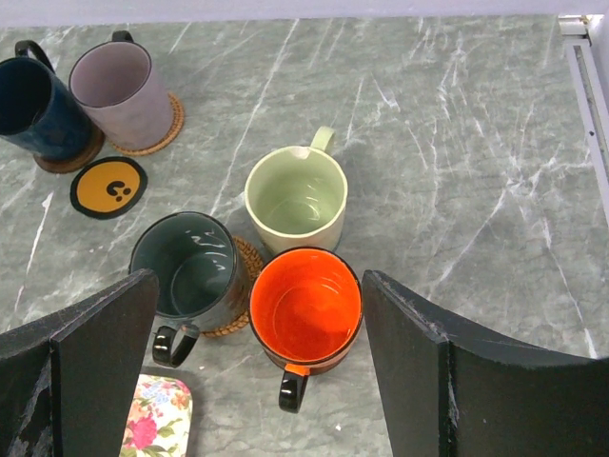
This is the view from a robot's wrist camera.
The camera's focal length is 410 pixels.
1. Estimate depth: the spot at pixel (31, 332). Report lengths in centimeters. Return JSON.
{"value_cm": 8}
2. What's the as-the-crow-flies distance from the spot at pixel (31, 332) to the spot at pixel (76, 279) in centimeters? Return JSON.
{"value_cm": 39}
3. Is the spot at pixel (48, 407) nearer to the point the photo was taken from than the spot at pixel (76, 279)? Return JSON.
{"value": true}
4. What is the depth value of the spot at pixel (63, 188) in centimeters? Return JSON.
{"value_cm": 47}
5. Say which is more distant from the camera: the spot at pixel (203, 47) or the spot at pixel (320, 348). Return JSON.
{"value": "spot at pixel (203, 47)"}
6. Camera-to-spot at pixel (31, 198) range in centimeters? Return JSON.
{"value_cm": 46}
